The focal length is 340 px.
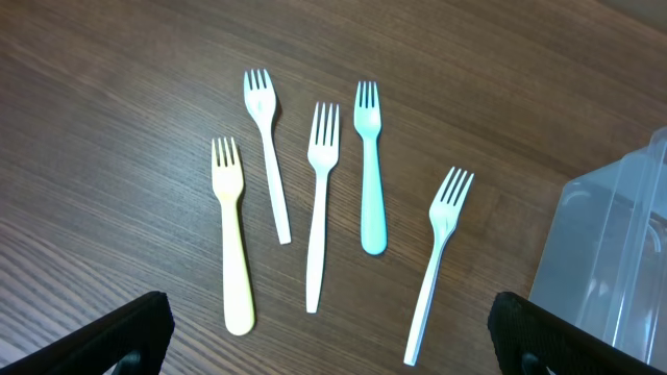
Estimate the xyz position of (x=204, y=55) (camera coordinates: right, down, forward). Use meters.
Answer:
(-0.124, -0.127, 0.322)

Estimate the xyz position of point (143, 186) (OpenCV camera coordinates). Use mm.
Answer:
(-161, -1, 284)

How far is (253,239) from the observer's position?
0.28m

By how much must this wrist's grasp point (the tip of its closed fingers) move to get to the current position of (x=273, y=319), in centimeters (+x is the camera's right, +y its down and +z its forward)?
(-4.7, 7.0, 17.3)

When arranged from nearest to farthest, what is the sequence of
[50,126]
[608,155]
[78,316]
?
[78,316], [50,126], [608,155]

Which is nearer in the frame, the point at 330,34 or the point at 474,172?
the point at 474,172

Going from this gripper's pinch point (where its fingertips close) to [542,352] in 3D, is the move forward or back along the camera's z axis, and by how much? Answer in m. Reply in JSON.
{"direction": "back", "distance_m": 0.022}

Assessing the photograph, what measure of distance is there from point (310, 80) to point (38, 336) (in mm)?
300

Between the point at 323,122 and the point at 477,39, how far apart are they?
19.9cm

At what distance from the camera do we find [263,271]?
0.28 metres

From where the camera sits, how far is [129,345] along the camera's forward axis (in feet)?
0.25

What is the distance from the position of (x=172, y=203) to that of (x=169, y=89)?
0.356ft

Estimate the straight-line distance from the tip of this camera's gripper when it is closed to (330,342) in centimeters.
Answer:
19.5

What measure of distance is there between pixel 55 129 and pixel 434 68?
1.164 ft

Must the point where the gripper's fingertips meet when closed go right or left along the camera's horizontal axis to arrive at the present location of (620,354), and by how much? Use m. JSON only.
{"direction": "right", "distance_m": 0.053}

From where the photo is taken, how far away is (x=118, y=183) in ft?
0.92

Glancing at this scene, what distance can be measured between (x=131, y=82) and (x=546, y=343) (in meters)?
0.35

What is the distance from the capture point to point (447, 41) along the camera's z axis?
1.172ft

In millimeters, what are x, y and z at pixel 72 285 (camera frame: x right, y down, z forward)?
(-202, 75, 258)

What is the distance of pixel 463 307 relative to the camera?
28.7 centimetres

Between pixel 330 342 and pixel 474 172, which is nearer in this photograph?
pixel 330 342

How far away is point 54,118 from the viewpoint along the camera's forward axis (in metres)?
0.29

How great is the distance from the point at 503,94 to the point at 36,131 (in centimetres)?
43.6

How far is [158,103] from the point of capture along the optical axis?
0.997ft

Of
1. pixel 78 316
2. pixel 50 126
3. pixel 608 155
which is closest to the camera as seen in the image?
pixel 78 316

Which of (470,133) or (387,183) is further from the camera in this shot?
(470,133)

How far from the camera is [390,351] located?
0.27 metres
